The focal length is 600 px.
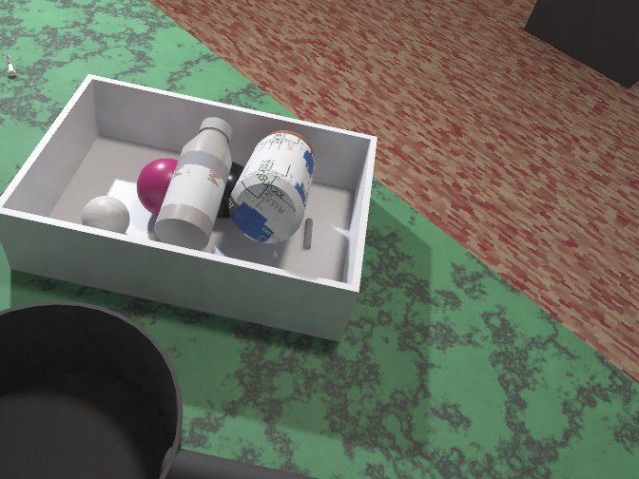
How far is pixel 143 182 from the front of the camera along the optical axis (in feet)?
1.80

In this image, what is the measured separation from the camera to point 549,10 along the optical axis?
8.138 feet

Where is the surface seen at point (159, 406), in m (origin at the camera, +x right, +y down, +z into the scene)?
(-0.121, 0.126, 0.450)

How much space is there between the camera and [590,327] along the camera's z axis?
1579 millimetres

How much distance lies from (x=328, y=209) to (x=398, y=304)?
0.426 ft

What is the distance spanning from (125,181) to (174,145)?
0.228ft

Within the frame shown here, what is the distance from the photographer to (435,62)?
231.0 cm

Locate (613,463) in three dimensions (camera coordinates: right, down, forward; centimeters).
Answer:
(24.0, 18.3, 50.4)

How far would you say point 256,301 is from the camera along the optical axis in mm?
507

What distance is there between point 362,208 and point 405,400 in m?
0.17

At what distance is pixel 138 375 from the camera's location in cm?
44.8

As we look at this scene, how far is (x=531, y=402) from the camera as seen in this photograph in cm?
52.8

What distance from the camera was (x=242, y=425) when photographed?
468 millimetres

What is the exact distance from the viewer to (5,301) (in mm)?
502

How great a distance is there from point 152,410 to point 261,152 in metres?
0.23

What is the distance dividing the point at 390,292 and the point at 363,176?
11.6cm

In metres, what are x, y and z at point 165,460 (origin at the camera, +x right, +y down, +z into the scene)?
(-0.090, 0.129, 0.348)

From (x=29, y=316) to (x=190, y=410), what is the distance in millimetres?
143
